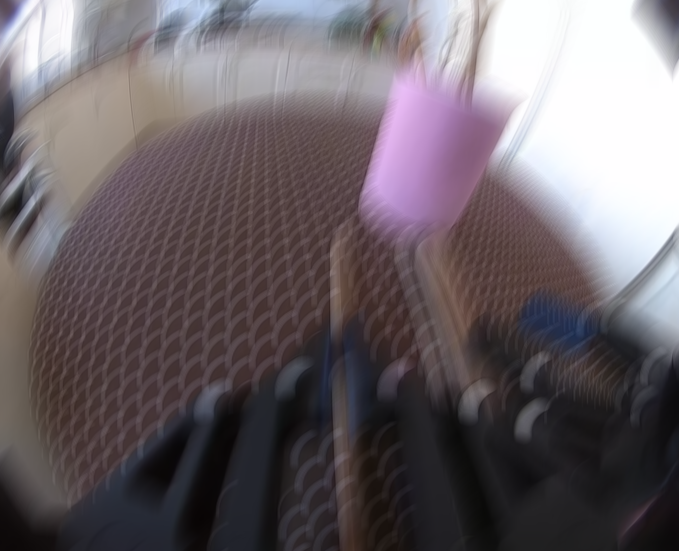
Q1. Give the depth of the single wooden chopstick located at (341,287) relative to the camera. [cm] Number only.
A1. 13.5

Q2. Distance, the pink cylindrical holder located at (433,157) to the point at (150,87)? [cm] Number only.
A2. 211.3

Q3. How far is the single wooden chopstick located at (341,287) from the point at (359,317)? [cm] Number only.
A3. 1.8

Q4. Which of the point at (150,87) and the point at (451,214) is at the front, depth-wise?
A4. point at (451,214)

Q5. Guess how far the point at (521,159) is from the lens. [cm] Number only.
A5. 42.7

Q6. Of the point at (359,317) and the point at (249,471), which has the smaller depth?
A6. point at (249,471)

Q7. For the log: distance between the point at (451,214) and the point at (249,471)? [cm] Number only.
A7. 18.0

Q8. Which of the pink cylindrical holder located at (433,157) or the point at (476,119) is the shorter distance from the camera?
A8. point at (476,119)

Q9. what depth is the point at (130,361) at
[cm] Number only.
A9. 8.9

